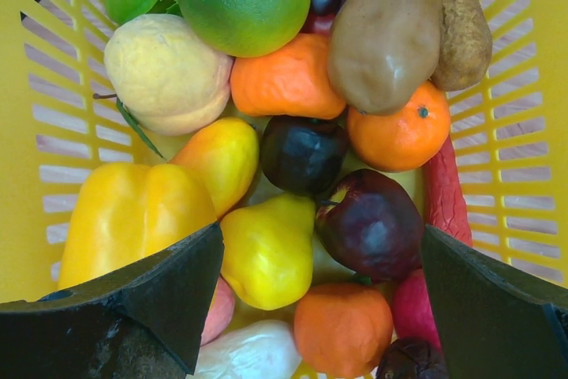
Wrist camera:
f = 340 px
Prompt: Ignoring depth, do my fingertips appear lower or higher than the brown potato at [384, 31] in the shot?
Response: Lower.

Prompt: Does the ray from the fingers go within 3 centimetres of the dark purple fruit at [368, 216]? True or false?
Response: False.

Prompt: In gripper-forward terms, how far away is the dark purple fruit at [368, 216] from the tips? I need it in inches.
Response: 1.9

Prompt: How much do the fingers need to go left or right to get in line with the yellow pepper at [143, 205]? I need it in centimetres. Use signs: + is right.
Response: -8.2

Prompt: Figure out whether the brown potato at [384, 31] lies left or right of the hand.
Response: right

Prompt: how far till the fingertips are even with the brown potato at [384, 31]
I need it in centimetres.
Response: 9.2

